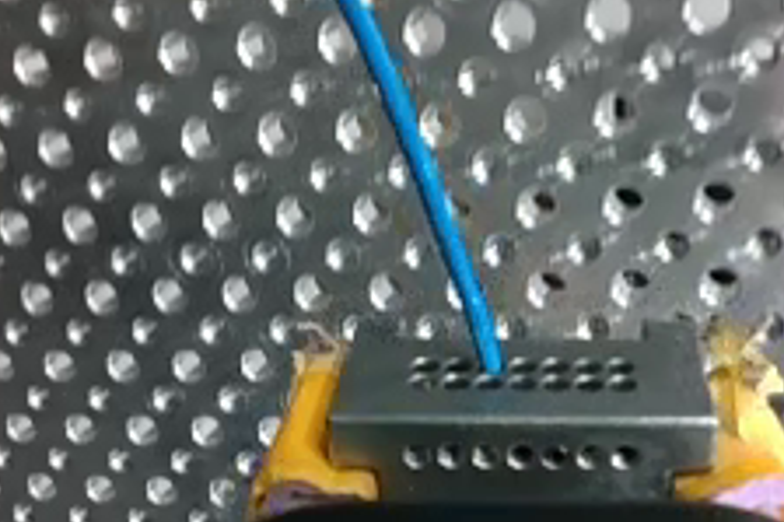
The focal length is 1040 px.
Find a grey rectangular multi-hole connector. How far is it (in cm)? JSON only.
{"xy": [579, 429], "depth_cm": 11.7}
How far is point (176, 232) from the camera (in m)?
0.264
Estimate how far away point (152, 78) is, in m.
0.247
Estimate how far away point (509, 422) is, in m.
0.117
